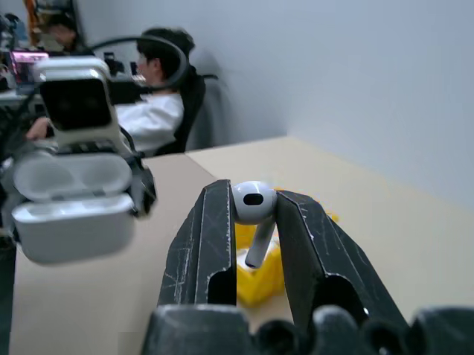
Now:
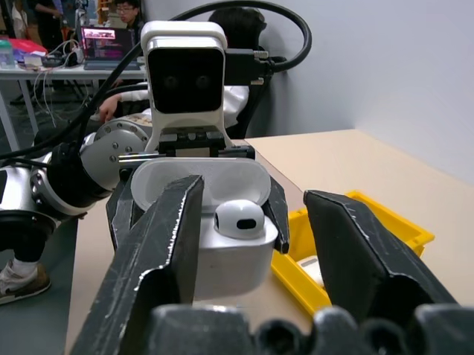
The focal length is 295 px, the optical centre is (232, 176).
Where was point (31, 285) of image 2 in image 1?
out of view
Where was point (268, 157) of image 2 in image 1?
[208, 168]
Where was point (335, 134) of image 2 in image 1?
[268, 140]
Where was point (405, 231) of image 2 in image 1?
hidden
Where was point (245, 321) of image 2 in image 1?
on the gripper
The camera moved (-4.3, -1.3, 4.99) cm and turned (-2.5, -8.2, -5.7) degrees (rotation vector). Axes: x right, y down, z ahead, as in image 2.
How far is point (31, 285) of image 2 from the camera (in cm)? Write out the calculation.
Same point in image 1: out of view, so can't triangulate
Depth by eye: about 107.4 cm
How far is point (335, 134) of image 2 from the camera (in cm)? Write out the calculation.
Same point in image 1: (268, 140)
Lens distortion: small
Without the rotation = (268, 140) rotated by (2.5, 8.2, 5.7) degrees = (316, 132)
Parallax in x = 316 - 335 = -19 px
Pixels from centre = 316 - 232 = 84 px
Depth = (focal length * move right - pixels from centre * move ahead) / parallax = (295 * (-4.3) - 84 * 4.99) / (-19) = (-1268.5 - 419.16) / (-19) = -1687.66 / (-19) = 88.8 cm
